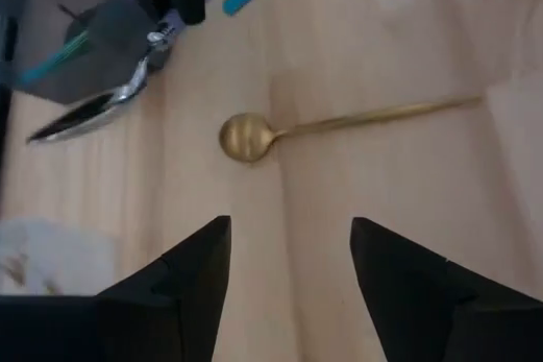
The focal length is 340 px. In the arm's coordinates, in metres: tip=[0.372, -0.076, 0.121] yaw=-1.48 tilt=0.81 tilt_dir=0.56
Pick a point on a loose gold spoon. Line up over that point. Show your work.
Loose gold spoon: at (247, 140)
Spot straight below the gripper: (366, 267)
Error right in the picture ≈ -0.076 m
Error up in the picture ≈ 0.095 m
Picture right, in the arm's axes = (cos(yaw), sin(yaw)) = (cos(-1.48), sin(-1.48)) = (0.091, -0.996)
Picture up, in the arm's axes = (-sin(yaw), cos(yaw)) = (0.996, 0.091)
Move = error right * picture right + error up * picture up = -0.076 * (0.091, -0.996) + 0.095 * (0.996, 0.091) = (0.088, 0.084) m
Target = tip + move = (0.372, -0.076) + (0.088, 0.084) = (0.460, 0.008) m
Length of the move = sqrt(0.088^2 + 0.084^2) = 0.122 m
Lined up to begin with (within 0.02 m)? 0.122 >= 0.02, so no
